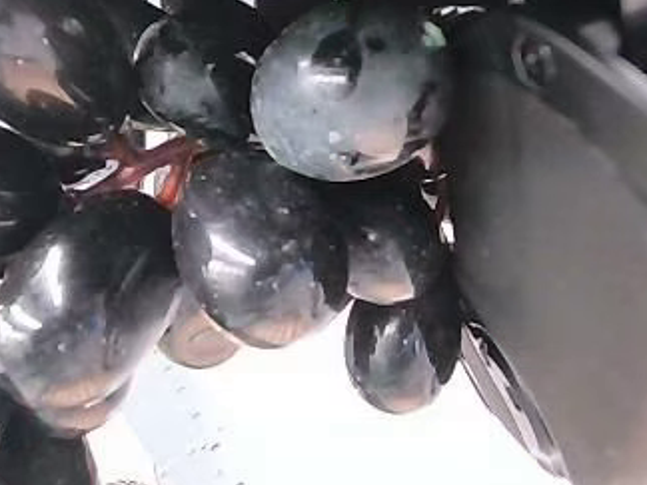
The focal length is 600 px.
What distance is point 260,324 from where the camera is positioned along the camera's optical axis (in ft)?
0.234

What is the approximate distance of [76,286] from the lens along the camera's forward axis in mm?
70

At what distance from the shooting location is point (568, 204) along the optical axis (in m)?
0.067

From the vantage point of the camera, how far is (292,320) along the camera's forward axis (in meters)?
0.072

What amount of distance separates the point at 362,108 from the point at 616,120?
23mm

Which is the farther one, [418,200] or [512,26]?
[418,200]

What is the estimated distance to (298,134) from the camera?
69 mm

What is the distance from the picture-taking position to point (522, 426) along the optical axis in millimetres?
94

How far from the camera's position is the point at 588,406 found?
80 mm

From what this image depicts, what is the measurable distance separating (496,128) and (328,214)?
0.86 inches

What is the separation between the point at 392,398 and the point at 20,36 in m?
0.074

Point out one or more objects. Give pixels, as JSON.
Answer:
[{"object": "berries", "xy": [62, 272]}]

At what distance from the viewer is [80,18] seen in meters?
0.069

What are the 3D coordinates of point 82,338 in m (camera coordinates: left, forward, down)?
(0.028, 0.069, 0.011)

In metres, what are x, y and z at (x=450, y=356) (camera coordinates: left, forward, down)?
(-0.019, 0.100, 0.017)

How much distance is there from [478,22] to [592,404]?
0.046m
